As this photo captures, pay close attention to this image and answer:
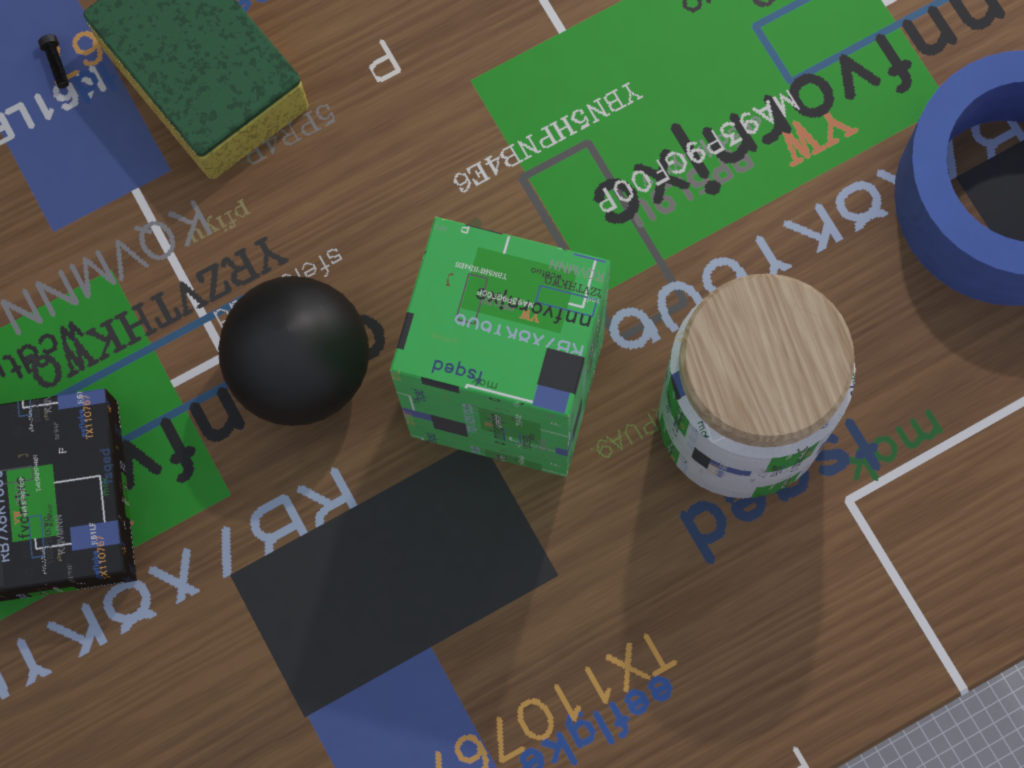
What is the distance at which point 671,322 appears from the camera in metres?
0.91

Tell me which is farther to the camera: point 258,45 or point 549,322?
point 258,45

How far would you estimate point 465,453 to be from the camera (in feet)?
2.94

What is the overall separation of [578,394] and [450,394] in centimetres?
5.4

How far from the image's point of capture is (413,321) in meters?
0.78

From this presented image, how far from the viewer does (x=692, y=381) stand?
2.572 feet

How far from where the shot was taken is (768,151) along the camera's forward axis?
92.8 centimetres

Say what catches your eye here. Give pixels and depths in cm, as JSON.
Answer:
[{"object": "box", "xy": [501, 345], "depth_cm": 77.9}, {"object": "jar", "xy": [755, 385], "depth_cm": 78.3}]

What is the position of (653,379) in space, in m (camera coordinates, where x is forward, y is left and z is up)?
(0.902, -0.065, 0.002)

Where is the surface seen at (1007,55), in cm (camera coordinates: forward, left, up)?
(88.6, -22.3, 14.8)

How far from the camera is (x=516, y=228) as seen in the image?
921mm

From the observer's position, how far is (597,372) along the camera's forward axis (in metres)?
0.90

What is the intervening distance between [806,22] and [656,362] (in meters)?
0.18

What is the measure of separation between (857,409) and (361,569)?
237 mm

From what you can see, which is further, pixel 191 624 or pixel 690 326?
pixel 191 624

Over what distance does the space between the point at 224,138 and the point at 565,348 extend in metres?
0.22

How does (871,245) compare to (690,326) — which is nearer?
(690,326)

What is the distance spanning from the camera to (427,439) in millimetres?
893
